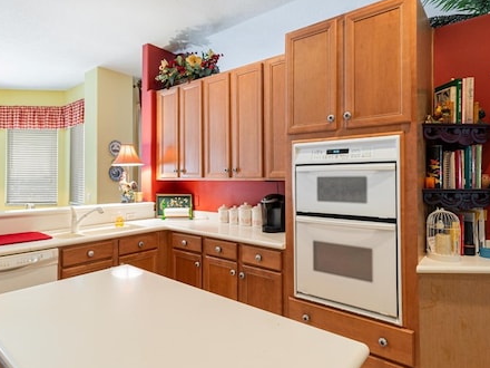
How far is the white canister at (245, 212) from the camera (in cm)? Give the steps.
Endpoints: (245, 202), (245, 226)
True size ≈ 22.8 cm
Apparent size = 226 - 202 = 24 px
Focal length ≈ 320 px
Distance = focal length · true size / apparent size = 320 · 22.8 / 24 = 304.0 cm
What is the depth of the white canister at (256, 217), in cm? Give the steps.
Endpoints: (257, 204), (258, 228)
True size ≈ 21.8 cm
Apparent size = √((258 - 257)² + (228 - 204)²) = 24 px
Distance = focal length · true size / apparent size = 320 · 21.8 / 24 = 290.7 cm
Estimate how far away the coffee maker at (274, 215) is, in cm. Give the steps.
Endpoints: (273, 193), (273, 233)
True size ≈ 33.5 cm
Apparent size = 233 - 193 = 40 px
Distance = focal length · true size / apparent size = 320 · 33.5 / 40 = 268.0 cm
